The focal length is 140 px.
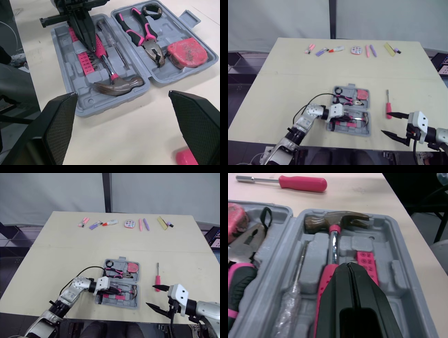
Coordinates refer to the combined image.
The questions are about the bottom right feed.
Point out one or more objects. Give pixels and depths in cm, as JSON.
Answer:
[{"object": "bit strip", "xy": [366, 262], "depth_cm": 12.4}]

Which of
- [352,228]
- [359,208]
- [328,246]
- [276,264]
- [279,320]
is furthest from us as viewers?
[359,208]

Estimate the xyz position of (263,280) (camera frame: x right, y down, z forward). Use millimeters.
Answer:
(-60, 20, 107)

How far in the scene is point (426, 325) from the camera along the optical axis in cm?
9.0

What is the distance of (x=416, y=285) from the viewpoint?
108 mm

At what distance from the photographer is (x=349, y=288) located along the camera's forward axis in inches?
2.63

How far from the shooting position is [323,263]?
4.81 inches

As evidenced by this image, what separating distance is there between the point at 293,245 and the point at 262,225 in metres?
0.05

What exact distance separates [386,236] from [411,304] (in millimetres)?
84

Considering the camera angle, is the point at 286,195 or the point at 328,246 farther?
the point at 286,195

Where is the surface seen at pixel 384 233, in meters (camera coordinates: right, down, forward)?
(0.058, -0.027, 0.166)

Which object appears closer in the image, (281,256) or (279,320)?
(279,320)

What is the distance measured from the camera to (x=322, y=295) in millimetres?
66

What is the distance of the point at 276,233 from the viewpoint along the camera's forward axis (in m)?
0.14

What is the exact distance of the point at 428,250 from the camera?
0.17m

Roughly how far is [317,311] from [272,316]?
0.03 meters

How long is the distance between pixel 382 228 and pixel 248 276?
15.2cm

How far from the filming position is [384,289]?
115 mm
